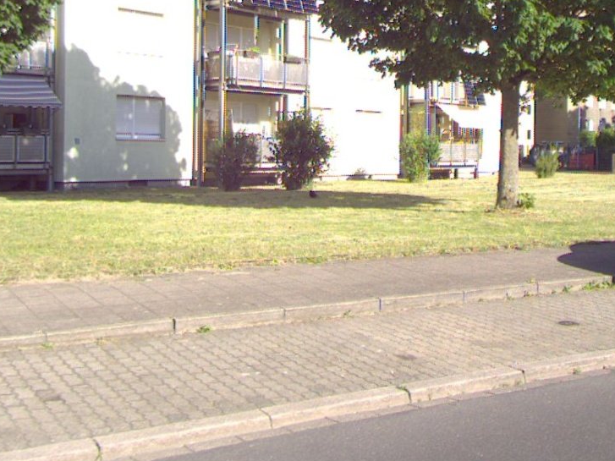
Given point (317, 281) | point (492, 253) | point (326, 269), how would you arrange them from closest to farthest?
point (317, 281) → point (326, 269) → point (492, 253)

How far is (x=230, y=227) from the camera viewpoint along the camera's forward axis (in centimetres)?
1228

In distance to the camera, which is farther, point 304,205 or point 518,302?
point 304,205

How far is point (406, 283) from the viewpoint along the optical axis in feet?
27.7

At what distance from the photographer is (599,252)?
10.8 metres

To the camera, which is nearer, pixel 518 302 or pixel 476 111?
pixel 518 302

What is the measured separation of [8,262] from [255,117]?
2416 centimetres

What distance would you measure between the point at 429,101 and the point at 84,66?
18952 millimetres

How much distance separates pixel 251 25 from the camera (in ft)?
104

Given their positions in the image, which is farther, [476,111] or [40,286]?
[476,111]

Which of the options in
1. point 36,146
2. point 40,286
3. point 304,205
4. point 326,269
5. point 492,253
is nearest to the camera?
point 40,286

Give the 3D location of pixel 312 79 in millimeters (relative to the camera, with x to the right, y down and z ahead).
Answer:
(207, -5973, 33761)

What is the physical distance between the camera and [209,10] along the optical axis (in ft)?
98.2

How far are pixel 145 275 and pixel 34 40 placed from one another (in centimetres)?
650

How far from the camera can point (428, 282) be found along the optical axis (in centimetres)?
866

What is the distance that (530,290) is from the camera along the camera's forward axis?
878 cm

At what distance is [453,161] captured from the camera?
39.5 meters

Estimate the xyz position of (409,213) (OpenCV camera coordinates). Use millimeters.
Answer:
(1835, -304, 15083)

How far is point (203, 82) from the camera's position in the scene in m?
29.1

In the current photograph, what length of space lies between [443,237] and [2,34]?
7.08m

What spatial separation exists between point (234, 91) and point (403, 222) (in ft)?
63.0

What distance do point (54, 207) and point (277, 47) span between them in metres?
18.3

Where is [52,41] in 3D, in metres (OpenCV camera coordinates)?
(-7.96, -5.62, 25.32)
